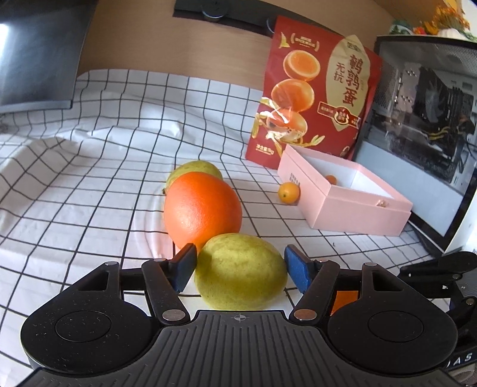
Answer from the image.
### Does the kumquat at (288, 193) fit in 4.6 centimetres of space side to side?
Yes

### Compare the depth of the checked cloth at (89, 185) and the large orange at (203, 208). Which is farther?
The checked cloth

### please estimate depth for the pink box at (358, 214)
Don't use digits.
Twenty-nine centimetres

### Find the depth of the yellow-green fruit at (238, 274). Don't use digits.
Twelve centimetres

